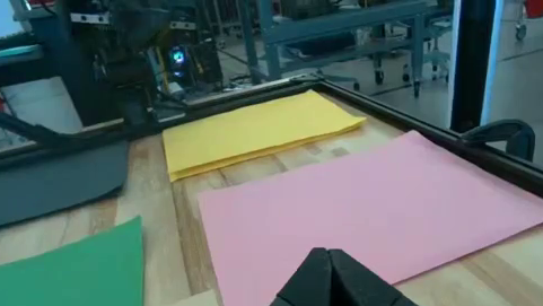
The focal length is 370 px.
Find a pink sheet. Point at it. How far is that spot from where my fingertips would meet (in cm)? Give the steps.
Where the fingertips would meet: pixel (330, 267), depth ≈ 10.9 cm
Pink sheet: pixel (399, 203), depth ≈ 36.6 cm
Ahead = object depth − fingertip depth = 36.6 − 10.9 = 25.7 cm
Right of the fingertips ≈ 9.3 cm
Down from the fingertips ≈ -1.9 cm
Total distance = √(ahead² + right² + down²) = √(25.7² + 9.3² + (-1.9)²) = 27.4 cm
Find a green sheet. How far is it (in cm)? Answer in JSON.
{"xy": [52, 303], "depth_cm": 30.9}
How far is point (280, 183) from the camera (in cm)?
43.5
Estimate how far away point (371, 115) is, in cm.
58.8
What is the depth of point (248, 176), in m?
0.464
